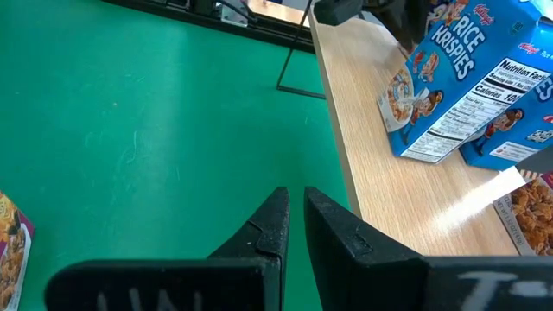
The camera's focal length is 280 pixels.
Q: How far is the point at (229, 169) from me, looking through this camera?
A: 35.4 centimeters
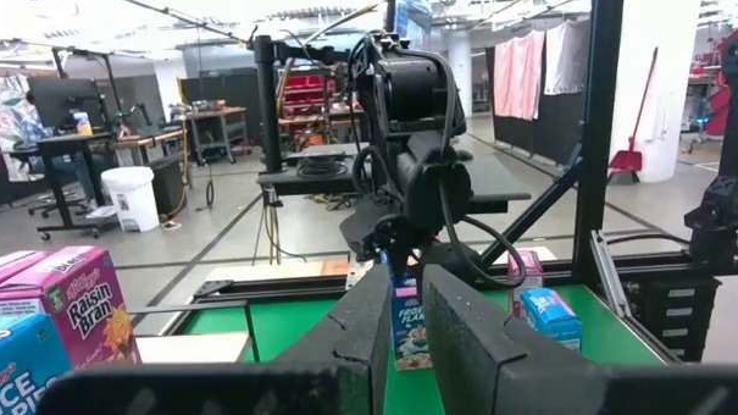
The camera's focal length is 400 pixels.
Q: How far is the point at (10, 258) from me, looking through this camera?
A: 30.3 centimeters
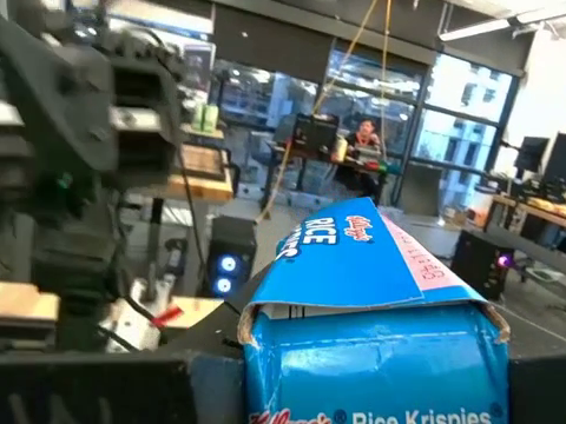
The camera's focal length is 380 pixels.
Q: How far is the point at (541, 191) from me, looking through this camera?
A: 316.7 centimeters
